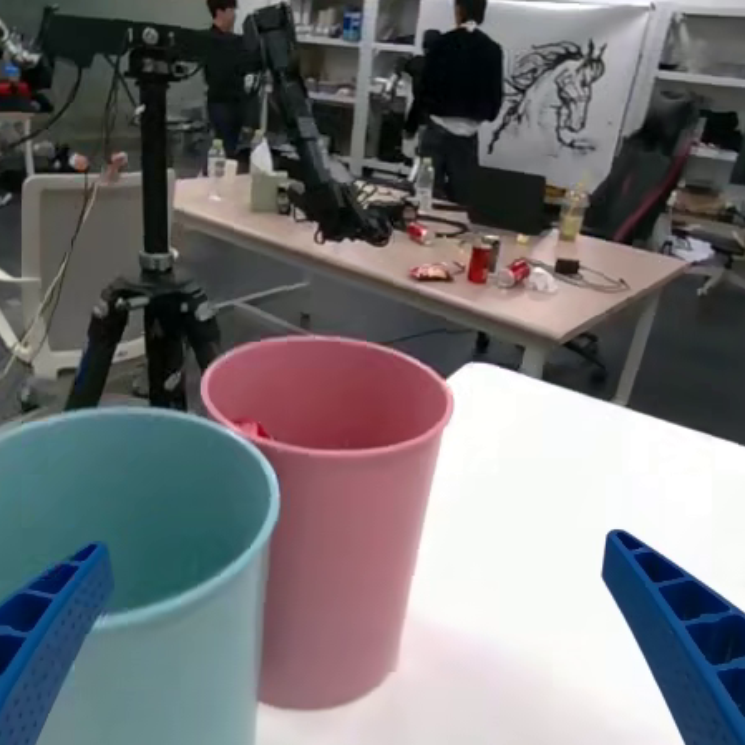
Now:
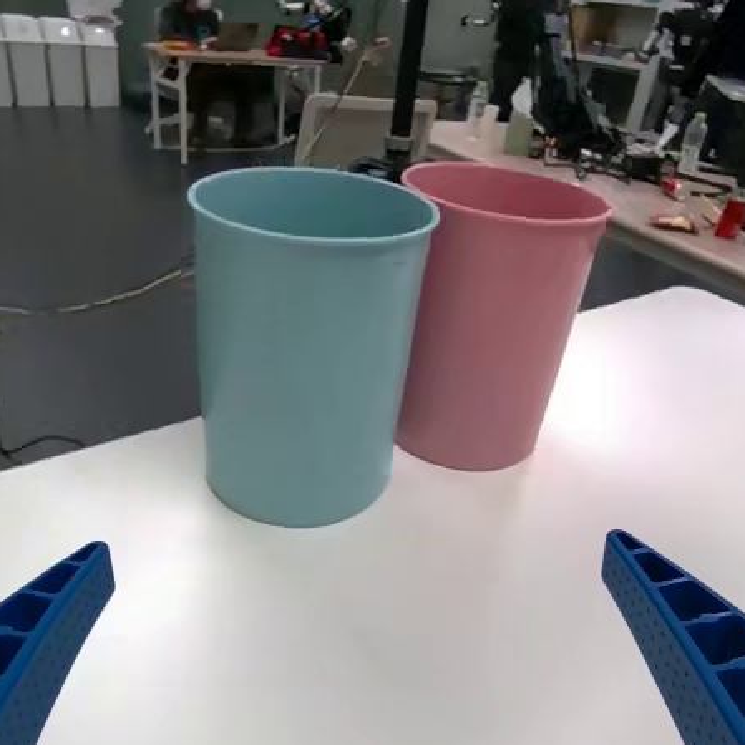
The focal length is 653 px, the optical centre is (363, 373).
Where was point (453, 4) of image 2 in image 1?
hidden
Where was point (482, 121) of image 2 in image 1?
[223, 180]
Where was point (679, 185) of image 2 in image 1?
[424, 229]
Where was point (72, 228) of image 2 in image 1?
out of view
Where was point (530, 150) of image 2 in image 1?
[278, 206]
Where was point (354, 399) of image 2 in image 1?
[213, 742]
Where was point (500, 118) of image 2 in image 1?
[239, 172]
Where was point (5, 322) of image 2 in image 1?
out of view
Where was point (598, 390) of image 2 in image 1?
[438, 528]
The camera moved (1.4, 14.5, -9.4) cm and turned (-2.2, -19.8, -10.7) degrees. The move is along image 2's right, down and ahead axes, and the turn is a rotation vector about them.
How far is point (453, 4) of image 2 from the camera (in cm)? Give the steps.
Same point in image 1: hidden, so can't triangulate
Estimated depth ≈ 633.4 cm
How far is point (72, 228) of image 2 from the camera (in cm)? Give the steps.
Same point in image 1: out of view, so can't triangulate
Estimated depth ≈ 332.9 cm
